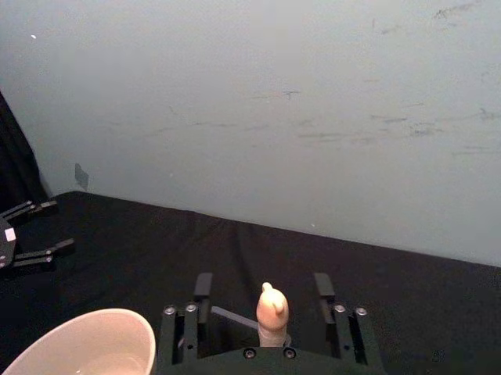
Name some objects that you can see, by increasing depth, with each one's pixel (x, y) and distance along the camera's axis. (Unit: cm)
- beige rubber toy: [272, 308], 15.8 cm
- white bowl: [112, 341], 30.2 cm

